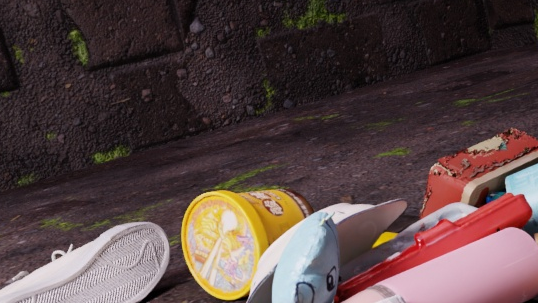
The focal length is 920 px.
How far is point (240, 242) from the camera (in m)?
0.965
